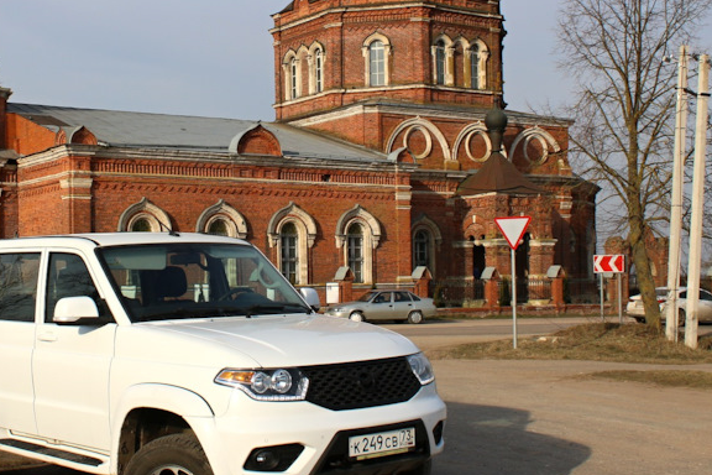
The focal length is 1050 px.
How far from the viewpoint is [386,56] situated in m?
43.6

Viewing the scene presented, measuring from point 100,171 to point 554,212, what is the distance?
66.5ft

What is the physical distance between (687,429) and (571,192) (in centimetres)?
3526

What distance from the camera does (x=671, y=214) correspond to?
20671 millimetres

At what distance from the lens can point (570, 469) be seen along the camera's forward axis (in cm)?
843

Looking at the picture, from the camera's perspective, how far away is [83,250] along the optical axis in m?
6.90

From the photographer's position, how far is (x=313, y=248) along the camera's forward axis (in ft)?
123

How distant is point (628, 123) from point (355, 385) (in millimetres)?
18486

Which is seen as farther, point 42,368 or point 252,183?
point 252,183

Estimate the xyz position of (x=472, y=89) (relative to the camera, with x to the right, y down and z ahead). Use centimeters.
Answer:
(496, -629, 4483)

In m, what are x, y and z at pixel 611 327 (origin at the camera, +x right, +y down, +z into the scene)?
(5.62, 1.96, 23.78)

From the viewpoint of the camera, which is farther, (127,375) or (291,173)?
(291,173)

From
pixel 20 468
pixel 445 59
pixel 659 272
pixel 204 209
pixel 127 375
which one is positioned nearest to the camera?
pixel 127 375

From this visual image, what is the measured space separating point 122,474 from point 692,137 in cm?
1862

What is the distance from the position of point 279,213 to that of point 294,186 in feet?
3.91

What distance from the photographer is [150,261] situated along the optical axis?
6.93 m

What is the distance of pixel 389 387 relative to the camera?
6344mm

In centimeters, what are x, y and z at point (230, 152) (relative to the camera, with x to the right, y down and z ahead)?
(-425, -286, 3535)

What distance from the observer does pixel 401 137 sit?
42.3 metres

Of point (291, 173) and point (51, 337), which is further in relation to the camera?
point (291, 173)

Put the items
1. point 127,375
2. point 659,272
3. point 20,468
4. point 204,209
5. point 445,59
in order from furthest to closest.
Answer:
point 659,272
point 445,59
point 204,209
point 20,468
point 127,375

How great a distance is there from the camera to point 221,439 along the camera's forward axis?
5.76 metres

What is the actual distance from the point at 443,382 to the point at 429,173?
27.4m
